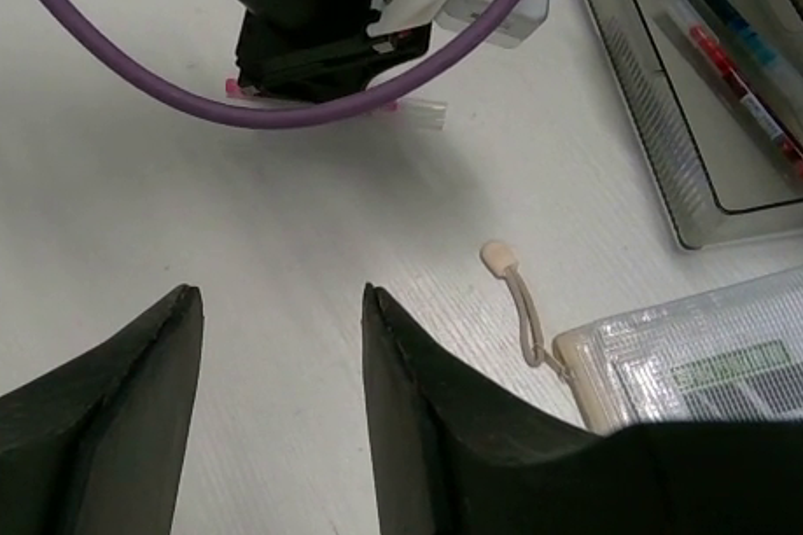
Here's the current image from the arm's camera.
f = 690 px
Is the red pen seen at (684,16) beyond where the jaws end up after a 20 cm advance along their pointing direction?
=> Yes.
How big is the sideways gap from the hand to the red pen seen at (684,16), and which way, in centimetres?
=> Right: 24.3 cm.
